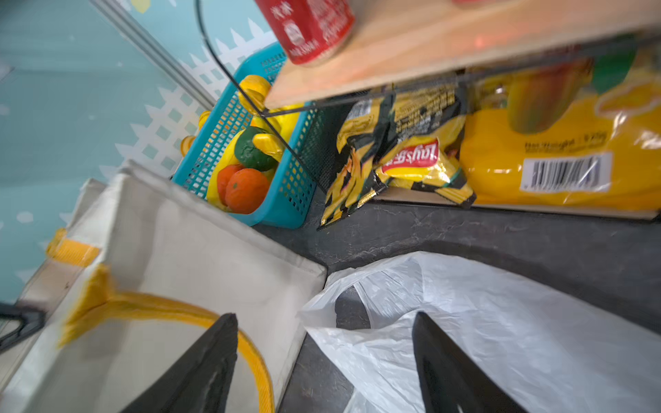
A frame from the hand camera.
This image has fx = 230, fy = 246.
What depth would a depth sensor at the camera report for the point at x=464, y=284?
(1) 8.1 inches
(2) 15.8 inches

1

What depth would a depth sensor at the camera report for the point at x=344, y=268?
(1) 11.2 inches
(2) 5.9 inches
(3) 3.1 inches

1

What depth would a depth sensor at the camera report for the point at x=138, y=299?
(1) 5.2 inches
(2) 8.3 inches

1

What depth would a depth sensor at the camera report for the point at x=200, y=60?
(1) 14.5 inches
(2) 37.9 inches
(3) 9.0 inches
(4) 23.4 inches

4

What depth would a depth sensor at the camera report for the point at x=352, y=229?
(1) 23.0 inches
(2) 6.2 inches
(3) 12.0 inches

3

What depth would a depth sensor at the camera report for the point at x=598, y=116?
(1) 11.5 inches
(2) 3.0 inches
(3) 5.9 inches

3

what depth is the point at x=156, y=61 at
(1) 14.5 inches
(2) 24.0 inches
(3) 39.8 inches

2

